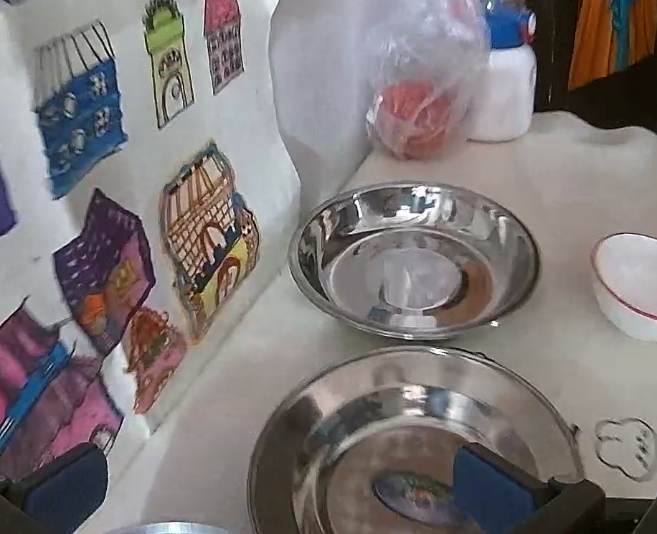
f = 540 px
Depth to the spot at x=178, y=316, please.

I'd say 28.4 cm.

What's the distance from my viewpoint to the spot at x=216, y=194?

Depth: 30.6 cm.

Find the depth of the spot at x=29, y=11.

Its depth is about 16.1 cm.

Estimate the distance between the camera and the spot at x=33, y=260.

Roughly 18.7 cm from the viewpoint.

